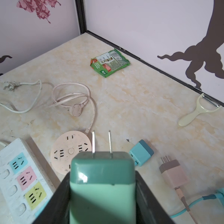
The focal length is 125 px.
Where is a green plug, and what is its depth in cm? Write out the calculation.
Position in the image: (102, 174)
Edge pixels: (70, 186), (136, 186)
Span in pixels = 136 - 70 = 66 px
True span ≈ 4.0 cm
Depth = focal length × true span / span in pixels = 125 × 4.0 / 66 = 7.6 cm
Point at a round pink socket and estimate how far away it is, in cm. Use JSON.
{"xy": [70, 150], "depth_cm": 30.8}
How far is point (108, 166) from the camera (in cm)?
7.6
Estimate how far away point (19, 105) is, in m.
0.427
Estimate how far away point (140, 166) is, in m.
0.293
